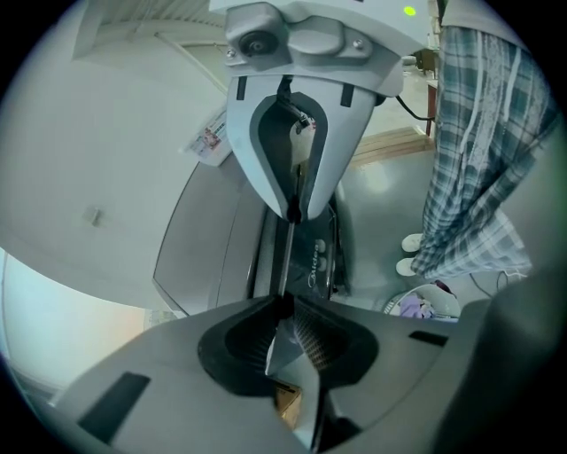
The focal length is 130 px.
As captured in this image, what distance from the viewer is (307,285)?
0.123 metres

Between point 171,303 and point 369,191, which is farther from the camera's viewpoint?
point 369,191

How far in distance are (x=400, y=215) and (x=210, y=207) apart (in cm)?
112.5

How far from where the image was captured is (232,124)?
76 millimetres

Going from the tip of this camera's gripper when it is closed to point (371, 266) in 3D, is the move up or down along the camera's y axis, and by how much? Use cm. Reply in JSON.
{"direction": "down", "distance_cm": 19.5}

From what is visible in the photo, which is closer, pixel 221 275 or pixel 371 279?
pixel 221 275

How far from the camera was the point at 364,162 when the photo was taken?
3.506ft

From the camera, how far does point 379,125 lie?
1.048m

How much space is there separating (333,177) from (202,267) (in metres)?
0.185

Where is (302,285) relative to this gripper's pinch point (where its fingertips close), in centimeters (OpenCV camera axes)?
(1.1, -0.1, 0.9)

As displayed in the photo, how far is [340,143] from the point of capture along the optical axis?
0.066 metres

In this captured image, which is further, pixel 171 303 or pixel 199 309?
pixel 171 303

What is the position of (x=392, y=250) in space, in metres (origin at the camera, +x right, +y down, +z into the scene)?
(0.729, 0.142, 0.734)

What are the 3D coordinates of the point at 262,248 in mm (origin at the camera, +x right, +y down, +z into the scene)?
(-19, 19, 126)

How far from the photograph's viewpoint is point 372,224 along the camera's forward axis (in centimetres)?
86.7

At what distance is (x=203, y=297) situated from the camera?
0.144 metres

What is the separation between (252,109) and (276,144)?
1.40 inches

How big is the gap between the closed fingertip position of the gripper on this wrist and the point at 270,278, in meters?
0.021

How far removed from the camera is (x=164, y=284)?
24.3 cm

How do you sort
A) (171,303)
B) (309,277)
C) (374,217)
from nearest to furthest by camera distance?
(309,277) → (171,303) → (374,217)

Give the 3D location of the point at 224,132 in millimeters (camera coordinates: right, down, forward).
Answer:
(-129, -217, 248)

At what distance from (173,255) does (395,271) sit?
1.087 metres

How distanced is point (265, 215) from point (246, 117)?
3.59 inches

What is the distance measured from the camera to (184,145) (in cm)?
22.3

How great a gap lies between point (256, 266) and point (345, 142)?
0.394 feet

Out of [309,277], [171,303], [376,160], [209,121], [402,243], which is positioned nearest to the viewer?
[309,277]

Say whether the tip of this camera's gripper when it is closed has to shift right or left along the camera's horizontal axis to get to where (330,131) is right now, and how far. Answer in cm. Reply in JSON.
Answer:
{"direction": "right", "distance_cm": 2.0}
